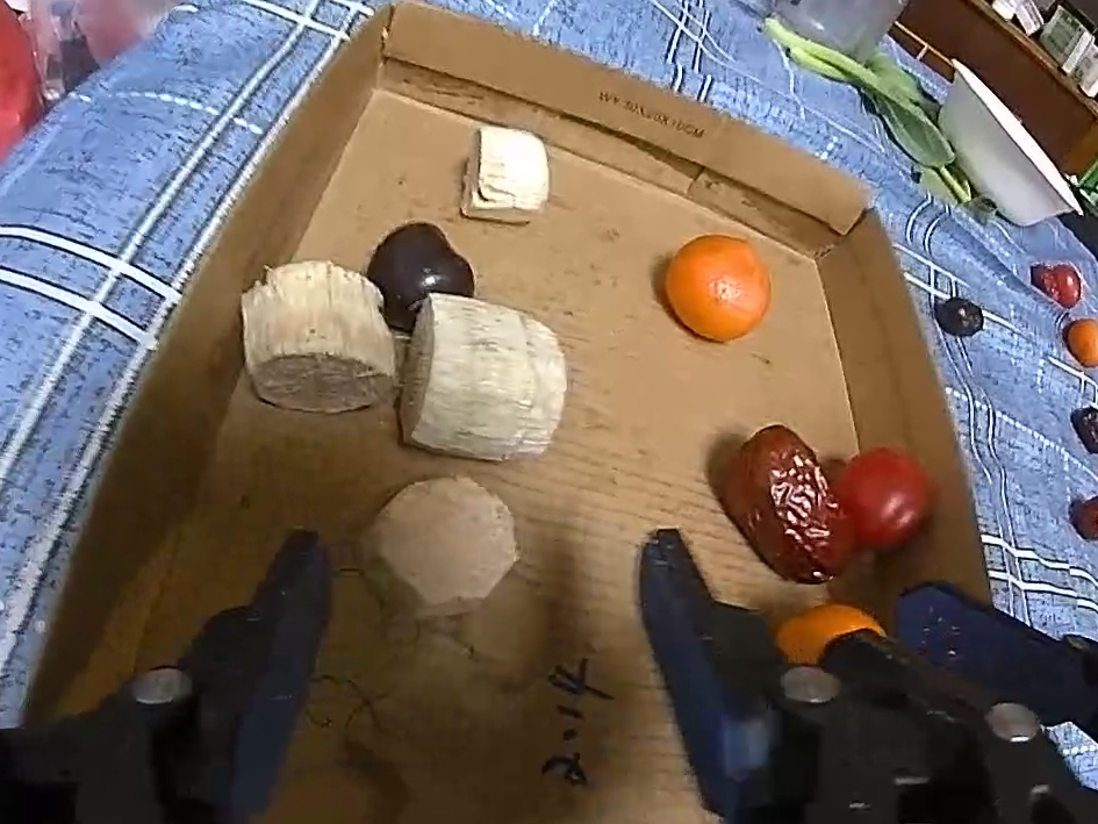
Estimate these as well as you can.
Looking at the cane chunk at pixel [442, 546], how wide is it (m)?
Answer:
approximately 0.027 m
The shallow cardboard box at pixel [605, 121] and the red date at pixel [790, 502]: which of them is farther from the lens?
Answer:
the shallow cardboard box
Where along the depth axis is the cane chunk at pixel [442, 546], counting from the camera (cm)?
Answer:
approximately 13.4 cm
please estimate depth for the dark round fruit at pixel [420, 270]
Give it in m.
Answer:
approximately 0.172 m
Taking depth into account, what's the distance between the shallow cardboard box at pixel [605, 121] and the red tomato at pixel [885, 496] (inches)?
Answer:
approximately 6.3 in
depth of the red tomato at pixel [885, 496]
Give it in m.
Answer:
approximately 0.177 m
